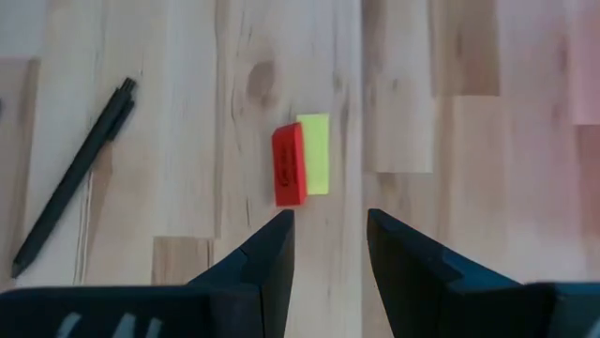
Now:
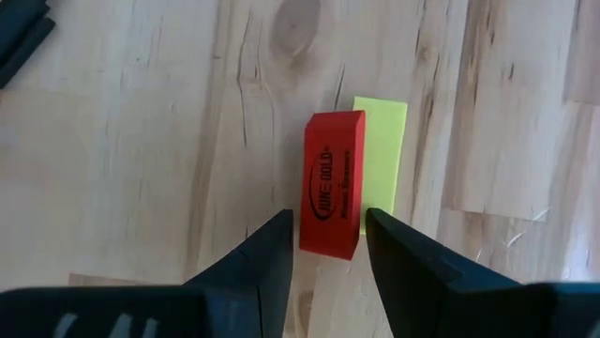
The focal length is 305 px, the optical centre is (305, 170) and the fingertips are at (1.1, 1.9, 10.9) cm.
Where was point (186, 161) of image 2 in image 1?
[208, 165]
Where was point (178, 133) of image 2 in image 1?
[203, 150]
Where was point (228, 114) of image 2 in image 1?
[228, 134]
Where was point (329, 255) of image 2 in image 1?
[293, 205]
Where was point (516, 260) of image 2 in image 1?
[417, 202]
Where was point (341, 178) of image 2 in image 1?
[292, 161]
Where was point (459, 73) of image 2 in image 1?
[361, 93]
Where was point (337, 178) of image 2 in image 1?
[289, 161]
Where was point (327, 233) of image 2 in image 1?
[288, 193]
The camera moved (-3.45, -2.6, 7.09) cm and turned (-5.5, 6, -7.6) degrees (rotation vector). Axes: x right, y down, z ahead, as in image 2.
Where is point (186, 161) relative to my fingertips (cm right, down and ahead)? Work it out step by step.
In image 1: (208, 165)
Lens distortion: small
Without the rotation = (208, 165) rotated by (5.5, -6, 7.6) degrees = (174, 119)
Parallax in y = 119 - 161 = -42 px
Pixels from centre = 119 - 170 = -51 px
Depth = (focal length × move down - pixels from centre × move ahead) / parallax = (305 × (-2.6) - (-51) × 7.09) / (-42) = (-793 - (-361.59)) / (-42) = -431.41 / (-42) = 10.3 cm
Right of the camera = (x - centre x) × depth / focal length = (186 - 305) × 10.3 / 305 = -4.0 cm
Down from the camera = (y - centre y) × depth / focal length = (161 - 170) × 10.3 / 305 = -0.3 cm
From the fingertips = (right, down, depth) - fingertips = (-4.0, -0.3, 10.3) - (1.1, 1.9, 10.9) = (-5.1, -2.2, -0.6) cm
If I closed now, would that point be between the fingertips? no
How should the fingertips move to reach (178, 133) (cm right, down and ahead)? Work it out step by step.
In image 1: (203, 150)
Lens distortion: small
Without the rotation = (203, 150) rotated by (5.5, -6, 7.6) degrees = (170, 103)
Parallax in y = 103 - 133 = -30 px
Pixels from centre = 103 - 170 = -67 px
Depth = (focal length × move down - pixels from centre × move ahead) / parallax = (305 × (-2.6) - (-67) × 7.09) / (-30) = (-793 - (-475.03)) / (-30) = -317.97 / (-30) = 10.6 cm
Right of the camera = (x - centre x) × depth / focal length = (178 - 305) × 10.6 / 305 = -4.4 cm
Down from the camera = (y - centre y) × depth / focal length = (133 - 170) × 10.6 / 305 = -1.3 cm
From the fingertips = (right, down, depth) - fingertips = (-4.4, -1.3, 10.6) - (1.1, 1.9, 10.9) = (-5.5, -3.2, -0.3) cm
If I closed now, would that point be between the fingertips? no
